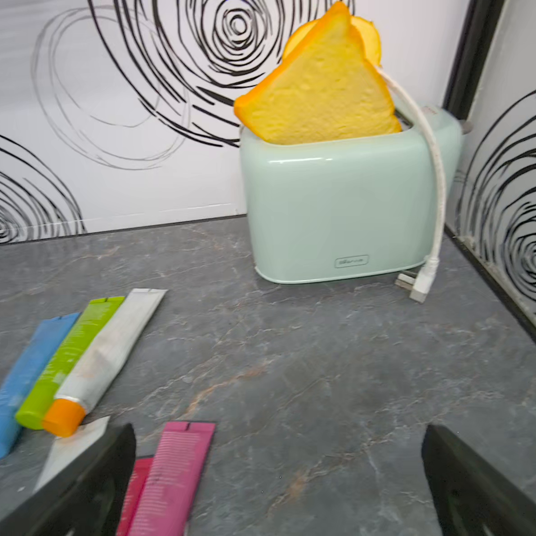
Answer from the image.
my fingertips and the pink tube: how far apart?
roughly 7.3 in
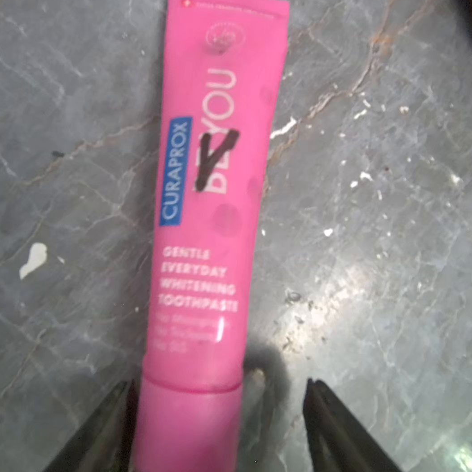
my fingertips and the pink toothpaste tube @ (211,185): how far apart?
roughly 2.4 in
